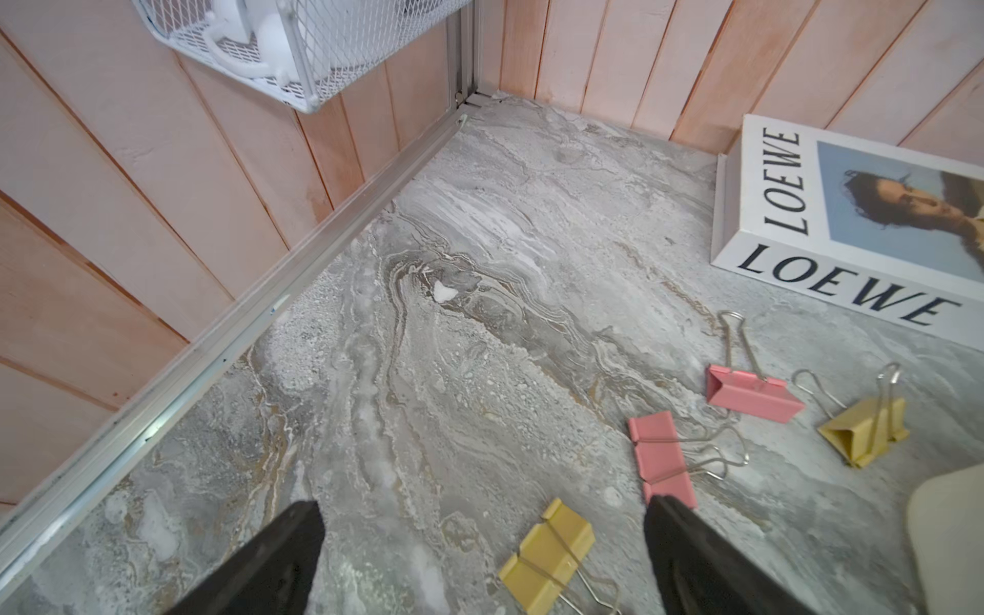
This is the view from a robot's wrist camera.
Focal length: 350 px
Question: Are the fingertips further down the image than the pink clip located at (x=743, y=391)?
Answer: yes

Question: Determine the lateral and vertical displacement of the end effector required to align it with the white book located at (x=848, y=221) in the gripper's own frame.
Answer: right 11.5 inches, then up 1.0 inches

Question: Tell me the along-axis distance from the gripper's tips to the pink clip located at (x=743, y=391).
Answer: 4.6 inches

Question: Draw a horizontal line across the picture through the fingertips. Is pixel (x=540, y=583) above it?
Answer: no

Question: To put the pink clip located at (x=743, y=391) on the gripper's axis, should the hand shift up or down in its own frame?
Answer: down

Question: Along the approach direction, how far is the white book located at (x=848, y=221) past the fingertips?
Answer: 8.4 inches

